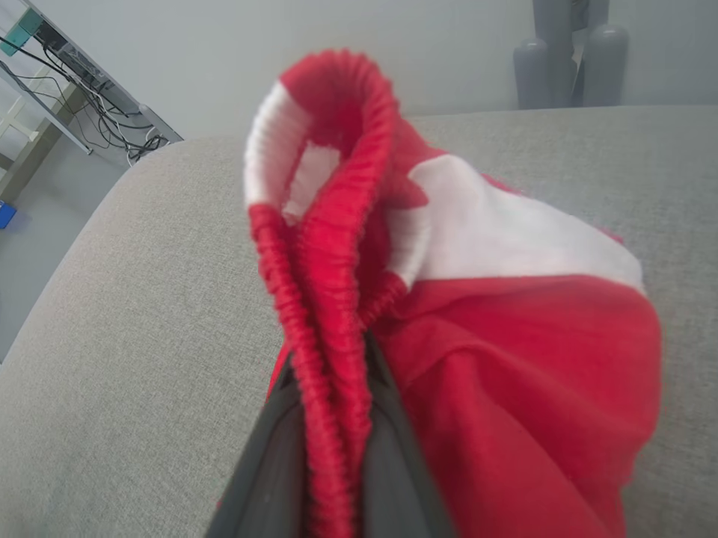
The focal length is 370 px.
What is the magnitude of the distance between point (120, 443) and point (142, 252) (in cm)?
21.2

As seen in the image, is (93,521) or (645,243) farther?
(93,521)

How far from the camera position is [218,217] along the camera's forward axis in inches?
13.63

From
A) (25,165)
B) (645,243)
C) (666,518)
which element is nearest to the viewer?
(666,518)

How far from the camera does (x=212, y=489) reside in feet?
0.64

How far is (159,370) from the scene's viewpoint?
27.0cm

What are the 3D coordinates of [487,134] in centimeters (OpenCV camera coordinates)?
(8.3, -8.8, 25.5)

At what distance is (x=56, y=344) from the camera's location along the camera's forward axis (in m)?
0.38

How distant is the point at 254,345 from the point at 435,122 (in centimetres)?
21.0

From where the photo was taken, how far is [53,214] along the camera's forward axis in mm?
1378

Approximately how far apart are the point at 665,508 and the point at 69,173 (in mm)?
1962

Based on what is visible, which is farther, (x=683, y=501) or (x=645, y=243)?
(x=645, y=243)

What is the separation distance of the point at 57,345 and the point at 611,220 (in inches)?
20.08

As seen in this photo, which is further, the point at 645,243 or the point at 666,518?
the point at 645,243

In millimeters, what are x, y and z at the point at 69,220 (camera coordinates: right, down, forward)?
(-1078, -183, 1296)

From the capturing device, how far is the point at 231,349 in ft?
0.80

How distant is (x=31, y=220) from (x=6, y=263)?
0.676 ft

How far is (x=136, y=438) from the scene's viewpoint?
0.25 m

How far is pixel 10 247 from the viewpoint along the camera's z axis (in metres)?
1.42

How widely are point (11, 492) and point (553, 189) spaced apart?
50.2 centimetres

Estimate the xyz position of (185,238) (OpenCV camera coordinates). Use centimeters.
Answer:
(-17.2, -3.1, 35.6)

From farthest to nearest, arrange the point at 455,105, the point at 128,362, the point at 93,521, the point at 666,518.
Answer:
1. the point at 455,105
2. the point at 128,362
3. the point at 93,521
4. the point at 666,518

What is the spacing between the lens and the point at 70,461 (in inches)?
10.70
